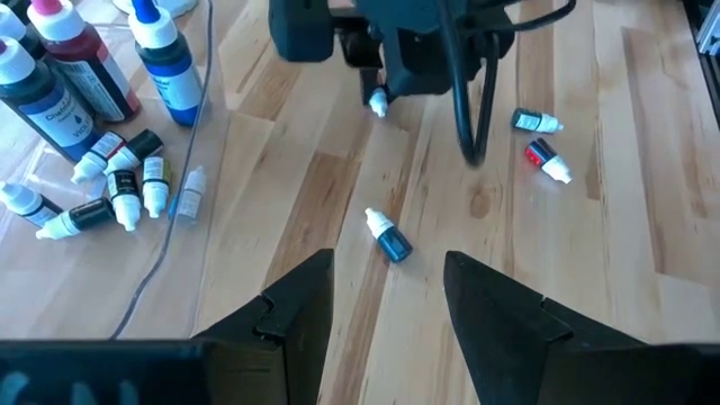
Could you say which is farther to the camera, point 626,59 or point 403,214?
point 626,59

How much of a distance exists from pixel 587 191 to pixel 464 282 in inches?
12.33

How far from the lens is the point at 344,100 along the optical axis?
1.189 feet

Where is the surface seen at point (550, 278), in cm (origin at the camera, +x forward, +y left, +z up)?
(29.7, -15.4, -6.0)

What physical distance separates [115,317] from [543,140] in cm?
39.9

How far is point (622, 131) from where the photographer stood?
38.1 centimetres

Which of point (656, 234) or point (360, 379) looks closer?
point (360, 379)

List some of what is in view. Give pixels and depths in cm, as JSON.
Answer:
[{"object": "blue food coloring bottle", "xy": [387, 239], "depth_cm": 28.4}]

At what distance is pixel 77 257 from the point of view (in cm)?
26.8

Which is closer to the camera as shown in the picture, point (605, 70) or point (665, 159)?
point (665, 159)

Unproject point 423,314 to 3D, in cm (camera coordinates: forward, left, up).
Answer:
(27.3, -4.6, -8.2)

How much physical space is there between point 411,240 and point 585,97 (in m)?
0.273

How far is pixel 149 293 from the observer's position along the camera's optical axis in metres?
0.261

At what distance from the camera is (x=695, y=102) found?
0.414 m

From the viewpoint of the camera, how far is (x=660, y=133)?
385 millimetres

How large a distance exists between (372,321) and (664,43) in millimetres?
516

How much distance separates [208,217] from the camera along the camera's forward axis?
0.957 feet

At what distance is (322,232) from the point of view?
0.970 feet
